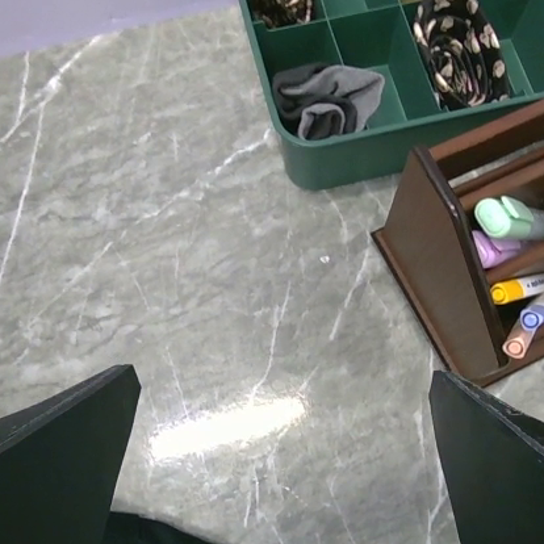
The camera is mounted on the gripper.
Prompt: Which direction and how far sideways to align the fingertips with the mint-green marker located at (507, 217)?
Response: 4.5 in right

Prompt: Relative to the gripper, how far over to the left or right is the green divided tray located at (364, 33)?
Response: 2.0 in right

